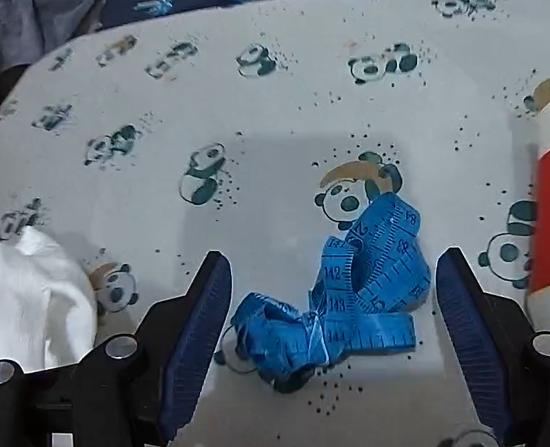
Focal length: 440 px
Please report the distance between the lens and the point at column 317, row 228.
about 6.5 in
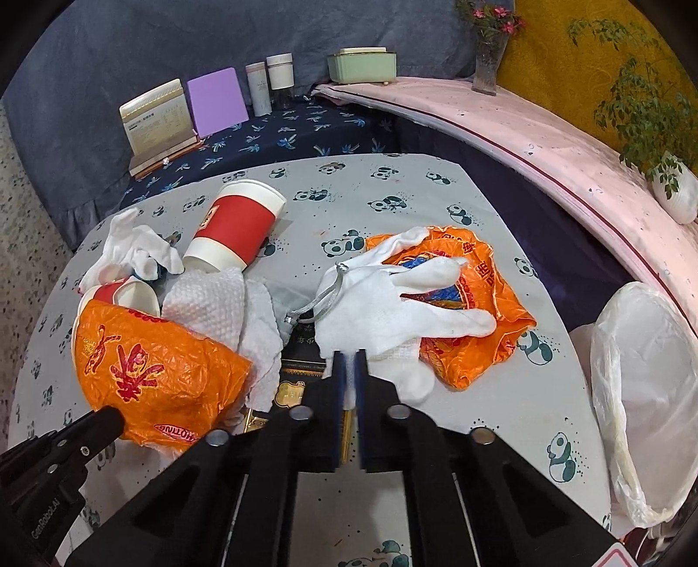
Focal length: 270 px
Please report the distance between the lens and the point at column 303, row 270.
about 8.2 in
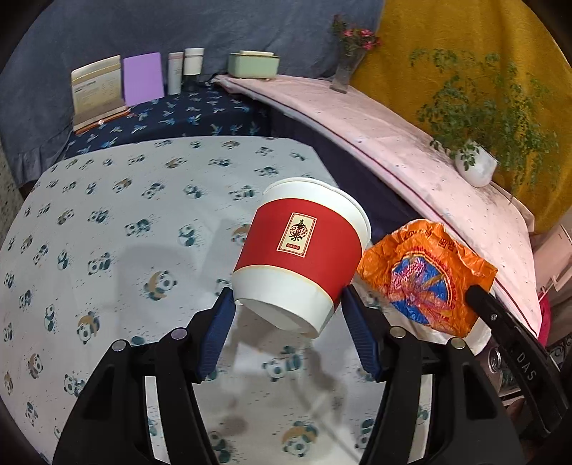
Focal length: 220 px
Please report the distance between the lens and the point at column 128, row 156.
about 12.9 in
